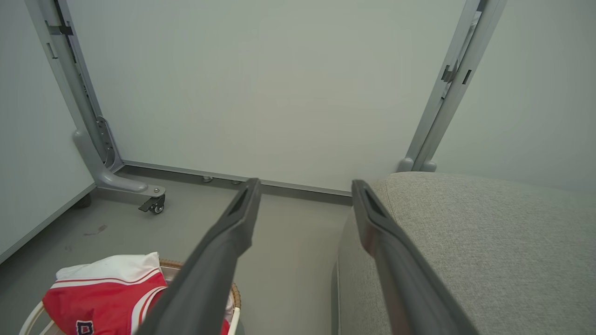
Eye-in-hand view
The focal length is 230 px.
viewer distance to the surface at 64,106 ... 55.5 centimeters
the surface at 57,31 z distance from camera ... 53.8 centimeters
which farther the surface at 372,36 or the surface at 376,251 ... the surface at 372,36
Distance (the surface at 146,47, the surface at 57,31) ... 22.1 centimeters
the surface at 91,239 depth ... 61.9 centimeters
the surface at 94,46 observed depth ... 59.6 centimeters
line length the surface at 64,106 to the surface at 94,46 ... 18.7 centimeters
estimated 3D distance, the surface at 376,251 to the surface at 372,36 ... 59.2 centimeters
